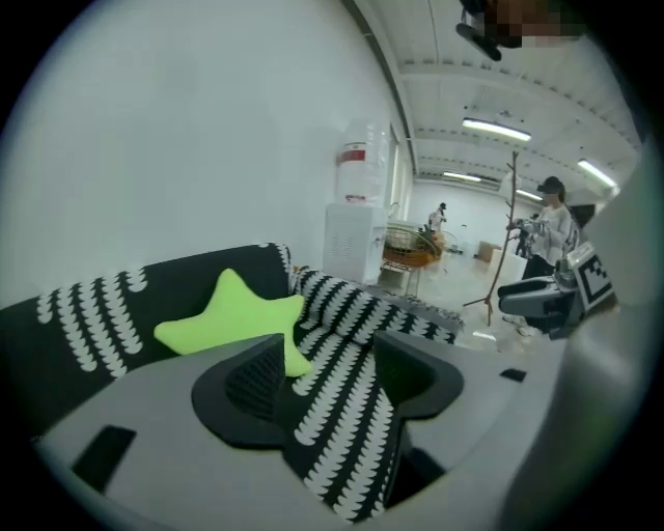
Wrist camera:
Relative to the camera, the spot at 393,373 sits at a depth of 6.8 cm.
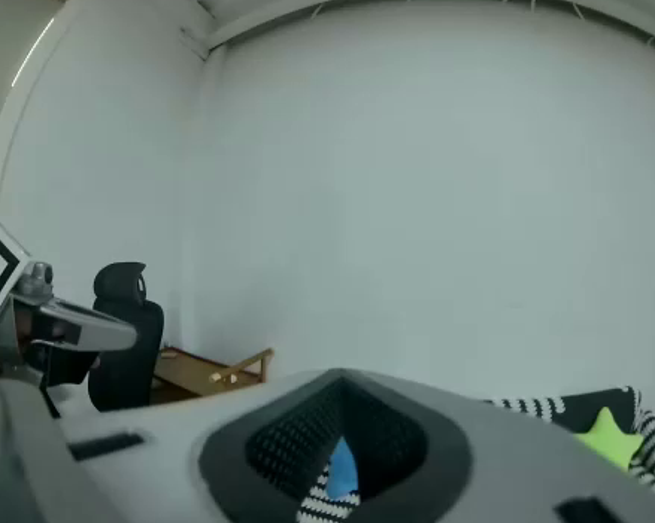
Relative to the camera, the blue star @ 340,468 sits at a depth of 57.8 cm.
